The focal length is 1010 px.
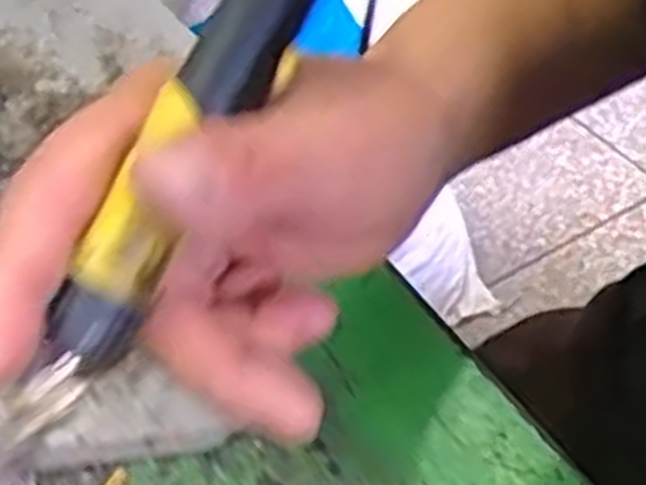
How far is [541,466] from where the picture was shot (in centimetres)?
26.9

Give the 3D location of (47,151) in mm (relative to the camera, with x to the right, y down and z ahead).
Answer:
(-56, -19, 204)

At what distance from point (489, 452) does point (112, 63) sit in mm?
208

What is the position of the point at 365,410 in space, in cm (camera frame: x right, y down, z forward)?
(1.2, 4.7, 28.5)

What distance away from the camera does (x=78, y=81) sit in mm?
377

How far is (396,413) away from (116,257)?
115mm

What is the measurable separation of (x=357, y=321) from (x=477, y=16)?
94 mm

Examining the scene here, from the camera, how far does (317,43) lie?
789 mm

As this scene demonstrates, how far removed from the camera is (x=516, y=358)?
1.224 ft

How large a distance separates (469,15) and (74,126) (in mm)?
118

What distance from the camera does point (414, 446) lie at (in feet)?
0.91

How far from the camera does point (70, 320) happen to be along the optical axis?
0.20 meters

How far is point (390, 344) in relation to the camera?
297 mm

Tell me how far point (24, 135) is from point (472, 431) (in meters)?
0.19

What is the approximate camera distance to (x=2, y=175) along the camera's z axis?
34.8cm

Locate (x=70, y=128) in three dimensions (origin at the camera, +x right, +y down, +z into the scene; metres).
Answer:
(-0.052, -0.024, 0.207)

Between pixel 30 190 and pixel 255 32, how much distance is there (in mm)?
55

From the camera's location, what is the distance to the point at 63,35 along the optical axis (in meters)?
0.40
